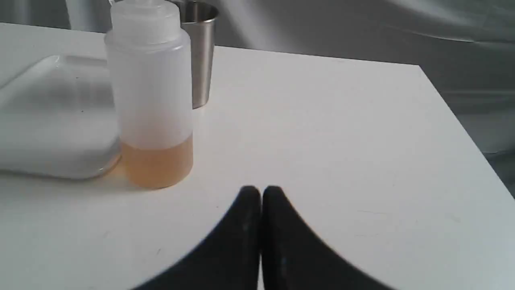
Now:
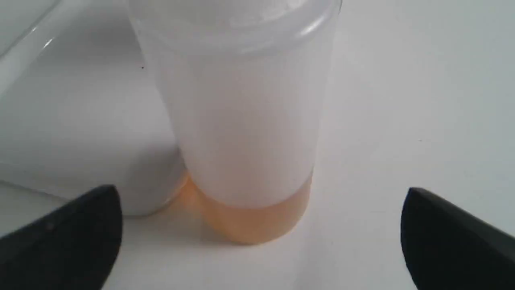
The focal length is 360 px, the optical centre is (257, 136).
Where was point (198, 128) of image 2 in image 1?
[130, 93]
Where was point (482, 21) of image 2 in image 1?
[299, 90]
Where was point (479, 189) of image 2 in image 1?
[287, 161]
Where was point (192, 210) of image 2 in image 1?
[119, 176]
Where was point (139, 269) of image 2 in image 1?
[86, 202]
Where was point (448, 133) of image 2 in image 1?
[273, 139]
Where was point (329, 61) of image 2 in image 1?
[208, 107]
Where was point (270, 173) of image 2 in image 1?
[164, 122]
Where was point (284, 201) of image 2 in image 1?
[174, 148]
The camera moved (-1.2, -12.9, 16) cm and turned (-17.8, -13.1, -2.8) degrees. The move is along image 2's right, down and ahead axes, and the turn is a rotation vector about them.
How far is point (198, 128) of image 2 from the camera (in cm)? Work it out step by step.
Match in image 1: (130, 93)
Lens distortion: small
Corrected for the turn = (130, 93) rotated by (17.8, 13.1, 2.8) degrees = (215, -28)
Disparity in y = -28 − 128 = -156 px
Pixels from centre = -28 − 136 = -164 px
Depth = (focal length × move down − pixels from centre × move ahead) ÷ disparity = (360 × (-12.9) − (-164) × 16) ÷ (-156) = (-4644 − (-2624)) ÷ (-156) = -2020 ÷ (-156) = 12.9 cm
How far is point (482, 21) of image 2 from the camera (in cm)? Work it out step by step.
Match in image 1: (299, 90)
Lens distortion: small
Corrected for the turn = (299, 90) rotated by (17.8, 13.1, 2.8) degrees = (401, -35)
Disparity in x = 401 − 482 = -81 px
Pixels from centre = 401 − 257 = 144 px
Depth = (focal length × move right − pixels from centre × move ahead) ÷ disparity = (360 × (-1.2) − 144 × 16) ÷ (-81) = (-432 − 2304) ÷ (-81) = -2736 ÷ (-81) = 33.8 cm
